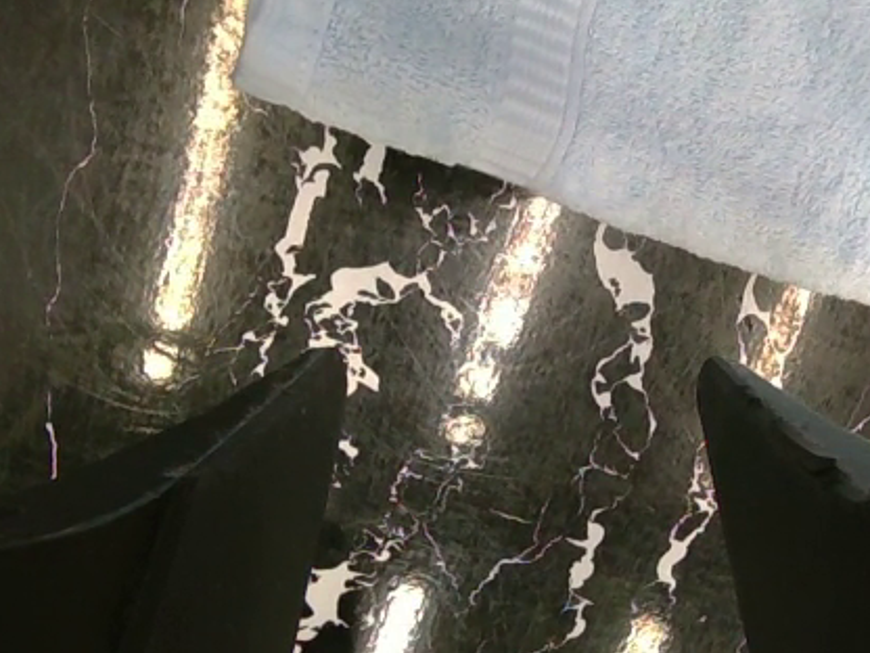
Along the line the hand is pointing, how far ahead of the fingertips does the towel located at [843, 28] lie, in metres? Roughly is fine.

0.12 m ahead.

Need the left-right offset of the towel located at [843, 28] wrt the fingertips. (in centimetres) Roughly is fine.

About 9 cm to the right.

